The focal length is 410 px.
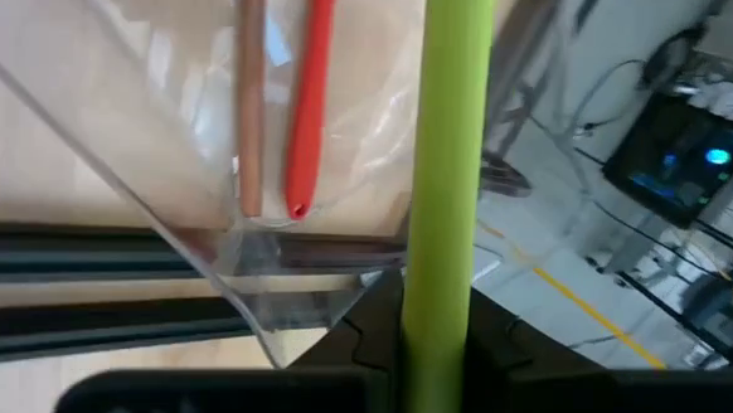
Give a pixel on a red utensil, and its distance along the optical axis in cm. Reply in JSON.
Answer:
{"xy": [306, 101], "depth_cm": 20.7}

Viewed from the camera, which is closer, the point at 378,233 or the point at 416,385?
the point at 416,385

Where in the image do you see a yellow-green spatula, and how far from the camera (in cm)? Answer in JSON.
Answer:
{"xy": [446, 175], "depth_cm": 6.1}

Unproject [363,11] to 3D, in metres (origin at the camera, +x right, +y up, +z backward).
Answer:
(-0.001, 0.095, -0.200)

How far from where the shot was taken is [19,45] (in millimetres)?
152

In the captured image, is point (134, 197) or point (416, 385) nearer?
point (416, 385)

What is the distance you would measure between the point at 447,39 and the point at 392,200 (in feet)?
0.74

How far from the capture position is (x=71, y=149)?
0.18 metres

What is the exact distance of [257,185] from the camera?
0.23 meters

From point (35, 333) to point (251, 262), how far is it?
110 mm

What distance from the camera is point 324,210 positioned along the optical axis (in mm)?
264

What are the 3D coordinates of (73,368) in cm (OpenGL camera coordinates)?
(-17.2, -9.5, -23.7)

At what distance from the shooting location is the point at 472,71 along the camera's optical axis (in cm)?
6.3

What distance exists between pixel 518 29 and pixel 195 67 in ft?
0.58

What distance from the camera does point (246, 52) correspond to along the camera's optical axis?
18.6 centimetres

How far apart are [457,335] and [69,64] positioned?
180 mm

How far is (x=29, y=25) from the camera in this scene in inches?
5.91

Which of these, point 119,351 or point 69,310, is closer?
point 69,310

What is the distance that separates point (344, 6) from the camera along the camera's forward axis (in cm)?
19.5
